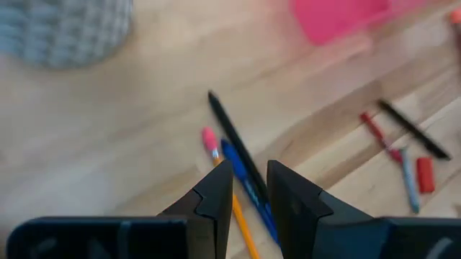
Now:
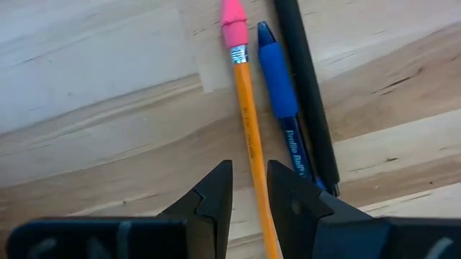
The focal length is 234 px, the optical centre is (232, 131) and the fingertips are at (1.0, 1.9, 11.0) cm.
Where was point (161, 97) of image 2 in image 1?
[177, 181]
